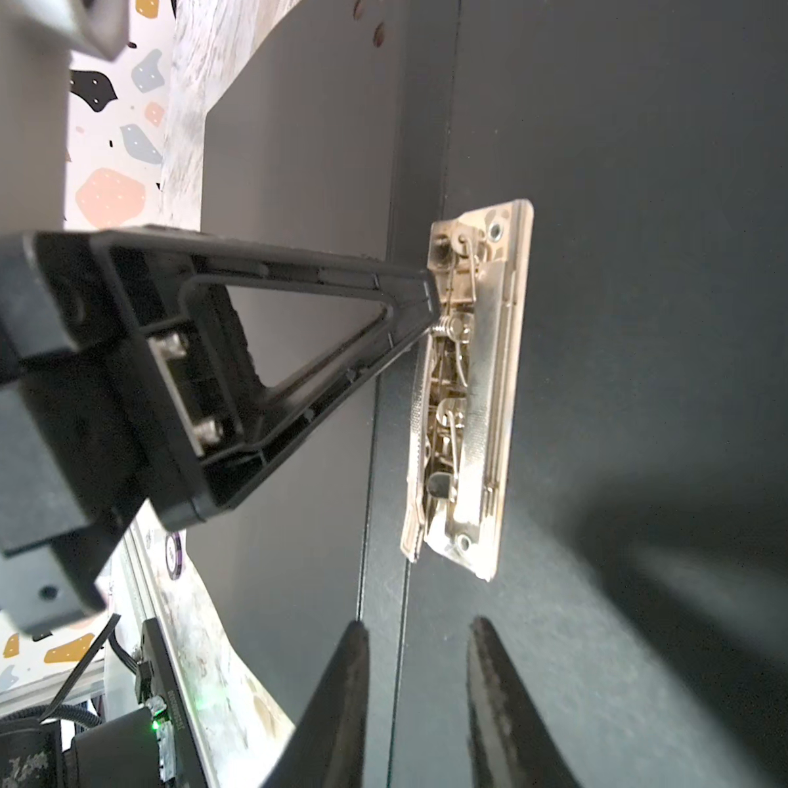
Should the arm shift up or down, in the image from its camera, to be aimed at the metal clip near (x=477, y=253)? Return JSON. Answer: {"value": "up"}
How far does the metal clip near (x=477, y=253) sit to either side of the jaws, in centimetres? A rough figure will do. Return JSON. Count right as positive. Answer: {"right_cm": 2}
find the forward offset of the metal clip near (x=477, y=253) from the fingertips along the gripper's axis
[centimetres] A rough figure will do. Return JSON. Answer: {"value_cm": 7}
